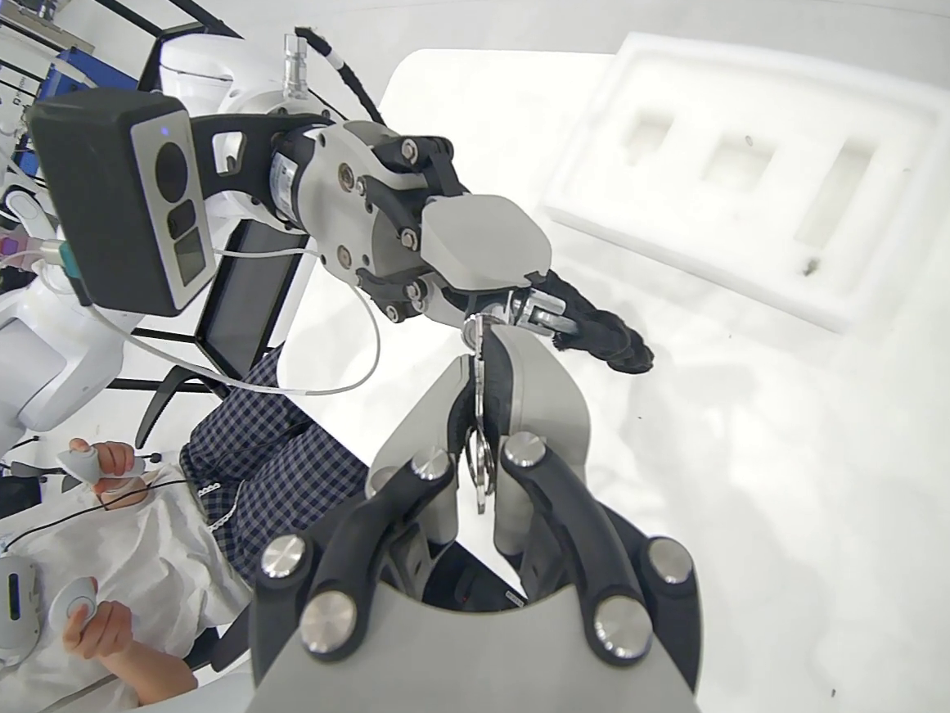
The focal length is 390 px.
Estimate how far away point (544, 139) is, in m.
0.477
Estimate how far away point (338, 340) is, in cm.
61.0
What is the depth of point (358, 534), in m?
0.072
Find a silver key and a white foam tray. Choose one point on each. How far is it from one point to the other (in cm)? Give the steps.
Silver key: pixel (478, 397), depth ≈ 11.7 cm
White foam tray: pixel (765, 183), depth ≈ 33.8 cm
Gap across the image ≈ 30.2 cm
Depth gap = 33.8 - 11.7 = 22.1 cm
Distance = sqrt(gap across the image^2 + depth gap^2) = sqrt(30.2^2 + 22.1^2) = 37.4 cm
